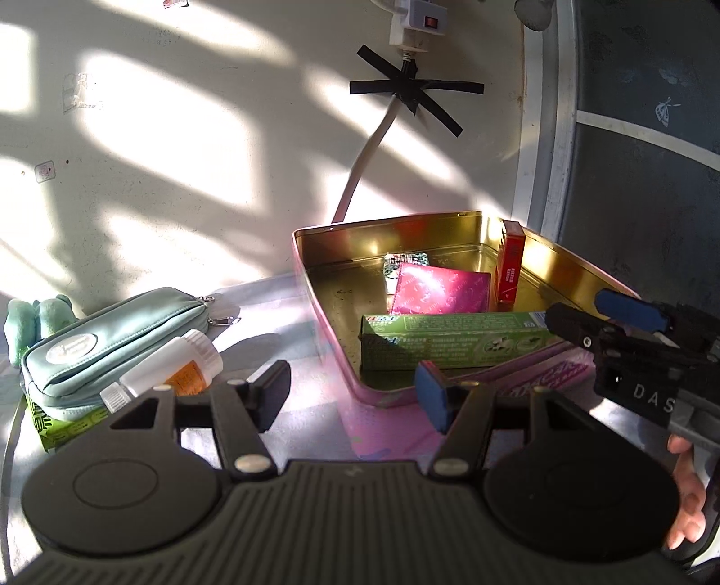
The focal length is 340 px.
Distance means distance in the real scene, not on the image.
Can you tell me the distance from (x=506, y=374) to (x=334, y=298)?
243mm

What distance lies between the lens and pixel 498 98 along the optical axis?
0.466 metres

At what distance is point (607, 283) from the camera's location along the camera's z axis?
288 mm

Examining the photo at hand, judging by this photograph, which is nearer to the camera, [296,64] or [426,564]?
[426,564]

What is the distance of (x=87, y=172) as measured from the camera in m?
0.302

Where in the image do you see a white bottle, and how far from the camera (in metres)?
(166, 371), 0.224 metres

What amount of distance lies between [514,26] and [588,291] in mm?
478

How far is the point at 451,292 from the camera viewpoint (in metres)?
0.328

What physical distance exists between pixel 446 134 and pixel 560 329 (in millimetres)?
405

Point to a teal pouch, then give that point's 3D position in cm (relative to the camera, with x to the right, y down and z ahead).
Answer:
(112,333), at (-22.7, 4.2, 25.9)

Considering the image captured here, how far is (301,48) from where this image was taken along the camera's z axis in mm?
335

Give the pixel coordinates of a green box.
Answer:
[67,427]

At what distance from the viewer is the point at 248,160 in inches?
15.15

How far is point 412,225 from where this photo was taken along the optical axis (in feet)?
1.554

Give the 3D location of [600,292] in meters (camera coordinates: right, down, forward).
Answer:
(0.180, 0.002, 0.193)

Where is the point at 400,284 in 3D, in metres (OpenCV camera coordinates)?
(0.051, -0.005, 0.344)

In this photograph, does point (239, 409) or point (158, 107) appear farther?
point (158, 107)

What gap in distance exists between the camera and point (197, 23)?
27.1 cm

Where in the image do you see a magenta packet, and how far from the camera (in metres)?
(441, 290), 0.332 metres

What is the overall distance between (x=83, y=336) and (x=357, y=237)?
36.1 cm

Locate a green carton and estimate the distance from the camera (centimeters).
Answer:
(455,339), 26.8 centimeters

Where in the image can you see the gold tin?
(311, 288)

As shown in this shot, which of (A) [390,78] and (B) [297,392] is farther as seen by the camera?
(A) [390,78]
